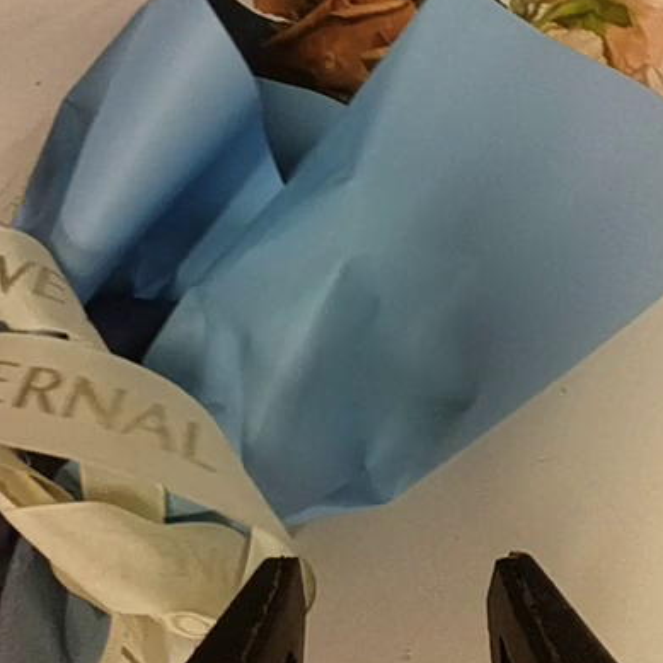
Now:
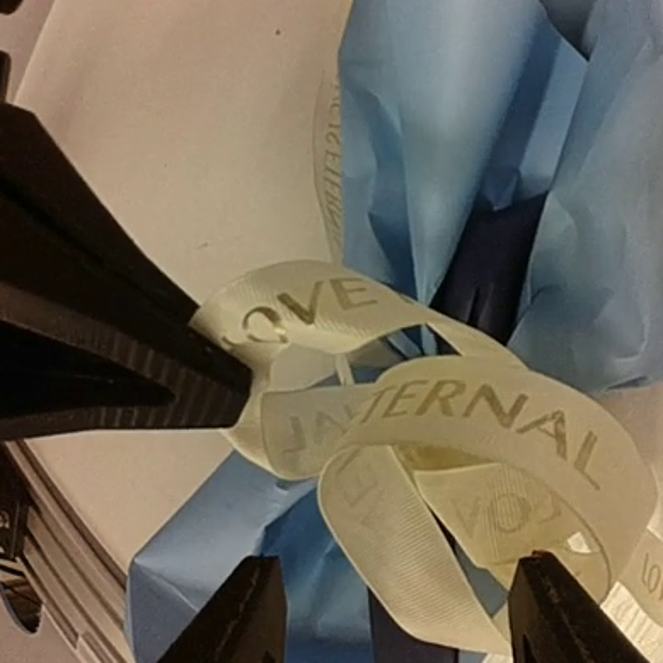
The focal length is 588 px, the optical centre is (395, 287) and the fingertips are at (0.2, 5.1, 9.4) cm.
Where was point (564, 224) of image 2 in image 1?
[195, 324]
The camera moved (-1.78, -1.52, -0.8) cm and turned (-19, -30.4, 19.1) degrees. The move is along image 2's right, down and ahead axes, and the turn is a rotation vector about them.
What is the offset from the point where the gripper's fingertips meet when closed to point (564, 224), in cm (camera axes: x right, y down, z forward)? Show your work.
Match in image 1: (195, 324)
Lens distortion: too large to triangulate
Depth ≈ 12.6 cm
Right of the camera ≈ 3.8 cm
Down from the camera ≈ -1.4 cm
From the fingertips = (right, down, depth) - fingertips = (3.8, -1.4, 12.6) - (0.2, 5.1, 9.4) = (3.6, -6.5, 3.2) cm
Between the fingers? no
